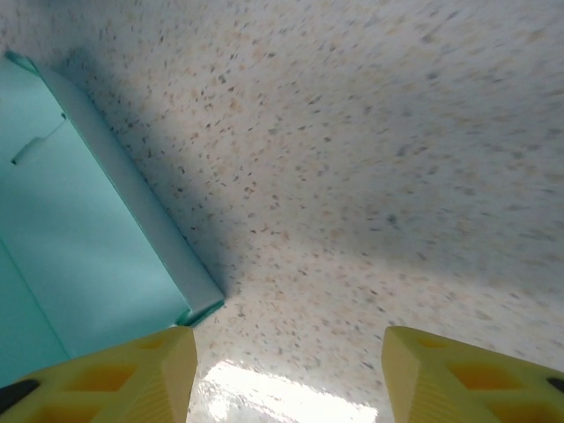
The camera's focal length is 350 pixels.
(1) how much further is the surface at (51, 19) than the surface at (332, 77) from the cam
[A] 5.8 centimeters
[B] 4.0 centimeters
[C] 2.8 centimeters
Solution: [B]
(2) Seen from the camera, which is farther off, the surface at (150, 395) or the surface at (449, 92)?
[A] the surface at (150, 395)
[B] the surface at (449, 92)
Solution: [B]
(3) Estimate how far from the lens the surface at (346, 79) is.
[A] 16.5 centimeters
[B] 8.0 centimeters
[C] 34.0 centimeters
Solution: [A]
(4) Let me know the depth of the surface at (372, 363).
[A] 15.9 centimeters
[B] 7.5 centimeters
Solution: [A]
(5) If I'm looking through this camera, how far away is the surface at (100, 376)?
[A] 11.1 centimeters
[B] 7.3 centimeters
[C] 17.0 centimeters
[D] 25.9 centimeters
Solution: [B]
